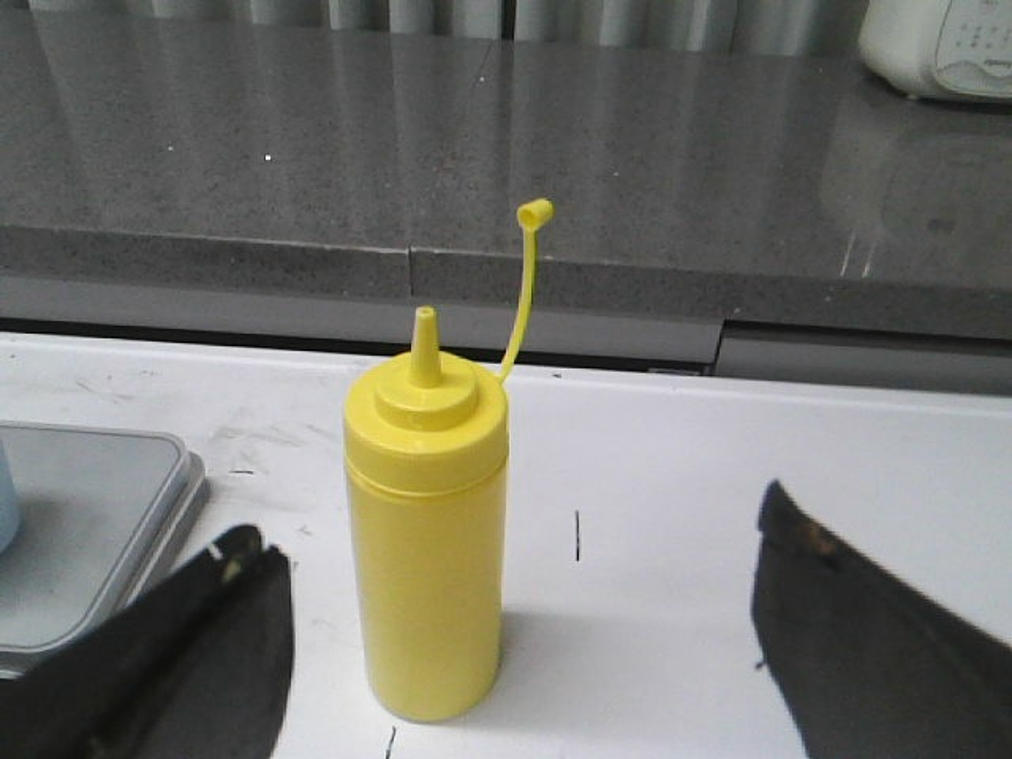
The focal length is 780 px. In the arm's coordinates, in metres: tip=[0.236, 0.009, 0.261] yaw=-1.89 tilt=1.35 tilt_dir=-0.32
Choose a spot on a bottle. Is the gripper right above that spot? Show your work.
Bottle: at (427, 415)
Going straight down, the gripper lands: below the picture
Offset right in the picture ≈ -0.028 m
Offset up in the picture ≈ 0.133 m
Picture right, in the arm's axes = (cos(yaw), sin(yaw)) = (cos(-1.89), sin(-1.89)) = (-0.314, -0.949)
Picture up, in the arm's axes = (-sin(yaw), cos(yaw)) = (0.949, -0.314)
Move = offset right × picture right + offset up × picture up = -0.028 × (-0.314, -0.949) + 0.133 × (0.949, -0.314) = (0.135, -0.015) m
Target = tip + move = (0.236, 0.009) + (0.135, -0.015) = (0.371, -0.006) m
Distance to move = √(0.135² + (-0.015)²) = 0.136 m
Lined up (within 0.02 m)? 0.136 ≥ 0.02, so no
